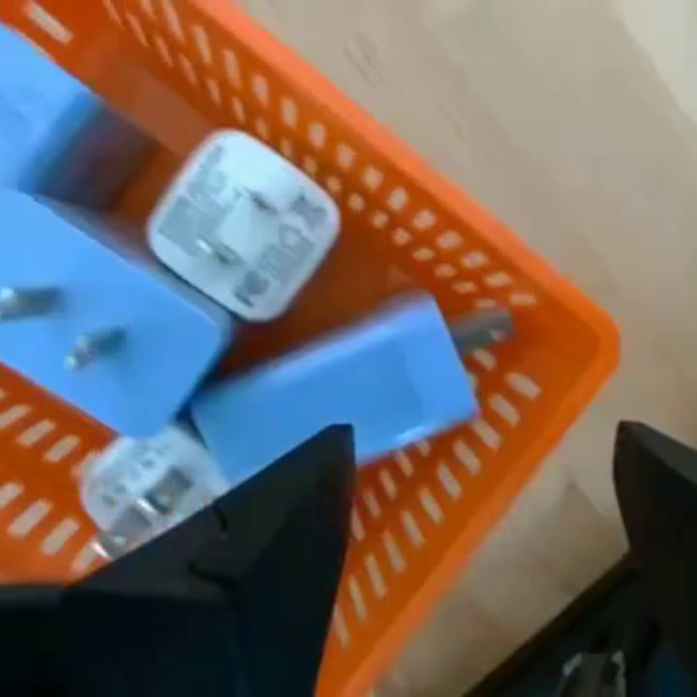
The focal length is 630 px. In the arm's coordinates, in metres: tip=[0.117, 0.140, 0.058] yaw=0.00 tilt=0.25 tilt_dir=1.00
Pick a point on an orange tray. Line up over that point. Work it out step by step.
Orange tray: pixel (552, 318)
Where the gripper would land: (467, 415)
Gap right in the picture ~ 0.017 m
Gap up in the picture ~ 0.021 m
Picture right, in the arm's axes = (cos(yaw), sin(yaw)) = (cos(0.00), sin(0.00)) = (1.000, 0.000)
Picture up, in the arm's axes = (-sin(yaw), cos(yaw)) = (0.000, 1.000)
Move = gap right * picture right + gap up * picture up = 0.017 * (1.000, 0.000) + 0.021 * (0.000, 1.000) = (0.017, 0.021) m
Goal = tip + move = (0.117, 0.140) + (0.017, 0.021) = (0.134, 0.161) m
Distance to move = sqrt(0.017**2 + 0.021**2) = 0.027 m
Lined up before the move (within 0.02 m)? 0.027 >= 0.02, so no
